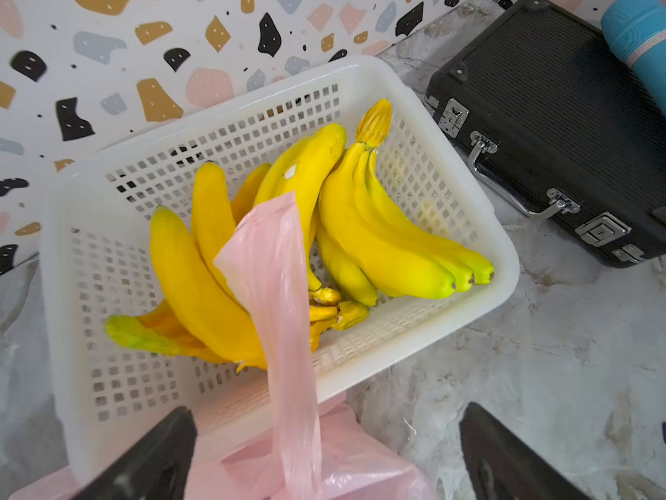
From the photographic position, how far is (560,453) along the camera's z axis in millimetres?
263

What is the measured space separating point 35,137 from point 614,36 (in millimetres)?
618

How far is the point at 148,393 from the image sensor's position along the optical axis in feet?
0.815

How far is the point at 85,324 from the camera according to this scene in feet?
0.752

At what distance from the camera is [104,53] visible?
0.263 meters

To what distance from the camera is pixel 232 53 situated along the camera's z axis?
33.5cm

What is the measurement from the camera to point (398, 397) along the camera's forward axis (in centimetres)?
28.1

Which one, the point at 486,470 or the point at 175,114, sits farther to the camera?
the point at 175,114

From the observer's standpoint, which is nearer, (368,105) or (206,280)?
(206,280)

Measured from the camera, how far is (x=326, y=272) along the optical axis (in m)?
0.320

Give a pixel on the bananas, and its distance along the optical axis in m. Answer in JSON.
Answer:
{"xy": [383, 242], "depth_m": 0.216}

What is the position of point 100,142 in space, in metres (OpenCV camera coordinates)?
(-0.261, -0.112, 0.313)

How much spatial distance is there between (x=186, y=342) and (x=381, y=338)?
157mm

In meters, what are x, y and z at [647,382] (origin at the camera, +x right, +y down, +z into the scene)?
(0.317, 0.125, 0.284)

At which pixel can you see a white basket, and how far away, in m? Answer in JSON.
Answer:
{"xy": [408, 329], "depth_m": 0.212}

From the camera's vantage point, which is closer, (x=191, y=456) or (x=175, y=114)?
(x=191, y=456)

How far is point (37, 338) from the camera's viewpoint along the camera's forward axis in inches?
11.90

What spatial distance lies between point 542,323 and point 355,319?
20.6 cm

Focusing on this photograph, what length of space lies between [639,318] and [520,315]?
125mm
